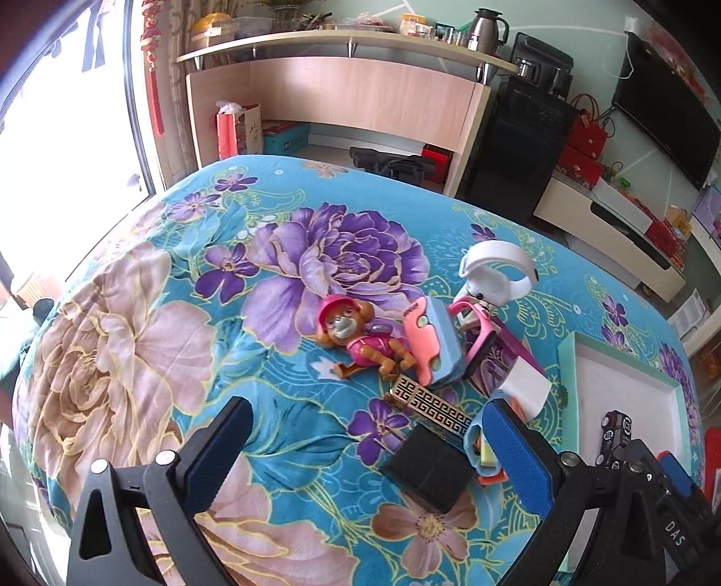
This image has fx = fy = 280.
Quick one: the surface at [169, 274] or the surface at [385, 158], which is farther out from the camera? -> The surface at [385, 158] is further.
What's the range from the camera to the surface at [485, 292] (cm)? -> The depth is 20.2 centimeters.
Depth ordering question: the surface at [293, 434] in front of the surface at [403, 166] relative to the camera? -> Yes
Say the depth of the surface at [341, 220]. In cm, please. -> The depth is 31.9 centimeters.
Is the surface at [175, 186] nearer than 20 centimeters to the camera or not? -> No
